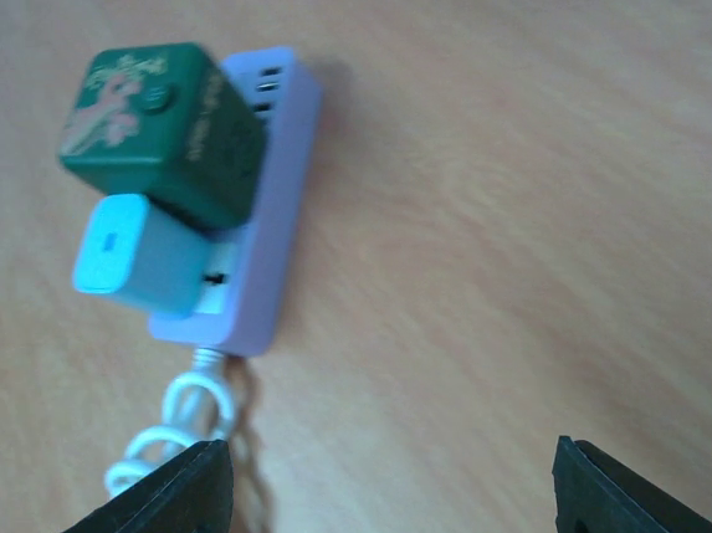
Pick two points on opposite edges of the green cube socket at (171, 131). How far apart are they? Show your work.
Actual span ~ 6.0 cm
Opposite edges: (147, 196), (202, 50)
Span in the image = sqrt((202 - 147)**2 + (196 - 50)**2) = 156 px
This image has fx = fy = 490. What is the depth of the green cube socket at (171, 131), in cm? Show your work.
Distance from the camera = focal length * actual span / span in the image = 490 * 6.0 / 156 = 18.8 cm
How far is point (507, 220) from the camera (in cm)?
21.8
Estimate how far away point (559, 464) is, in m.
0.09
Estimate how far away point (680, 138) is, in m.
0.20
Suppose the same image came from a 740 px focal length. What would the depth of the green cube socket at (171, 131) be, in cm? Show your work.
Distance from the camera = focal length * actual span / span in the image = 740 * 6.0 / 156 = 28.5 cm
